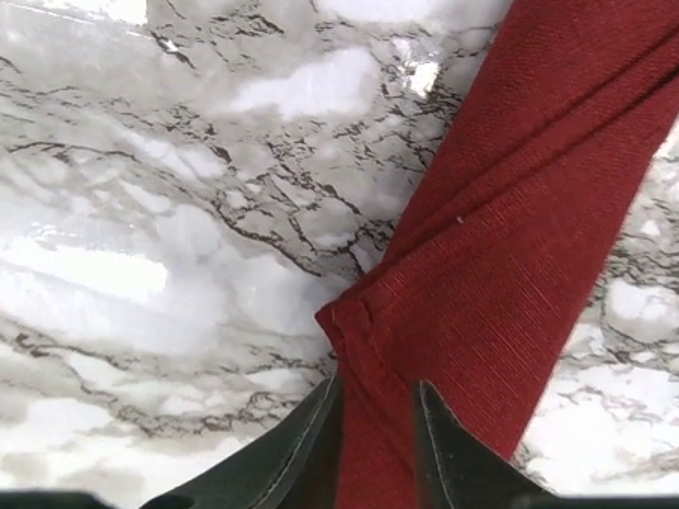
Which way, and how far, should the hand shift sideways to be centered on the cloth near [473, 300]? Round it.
Right by 0.03 metres.
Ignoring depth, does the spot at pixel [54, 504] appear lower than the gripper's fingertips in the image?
Yes.
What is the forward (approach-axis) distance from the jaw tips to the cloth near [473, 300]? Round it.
About 0.04 metres.
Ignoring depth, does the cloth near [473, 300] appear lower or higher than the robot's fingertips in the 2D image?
Higher.
